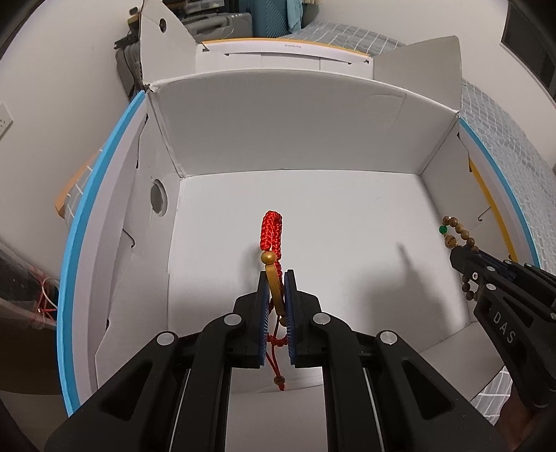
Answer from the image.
(1) What's the 3D distance the point at column 383, row 303 to the point at column 361, row 256 (cm)?
Solution: 5.2 centimeters
(2) Estimate the distance that separates the point at column 170, row 338 and the point at column 255, row 64. (in cm)
Solution: 40.7 centimeters
(3) How much is the distance from the point at column 265, row 147 to the point at column 330, row 347 (cm)?
Solution: 19.4 centimeters
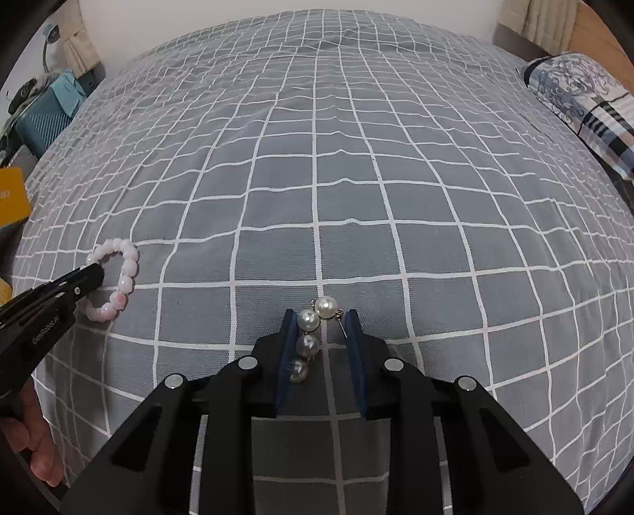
(4) What's the 3D distance the point at column 289, row 315 to the point at column 143, row 385 (cm)?
Solution: 10.3 centimeters
(5) Estimate the distance that separates the point at column 222, row 66 and the point at column 504, row 156. (in cm)
Solution: 57.0 centimeters
(6) How much is the distance from the point at column 388, row 365 to the point at column 385, row 54 (cm)?
Solution: 60.9 centimeters
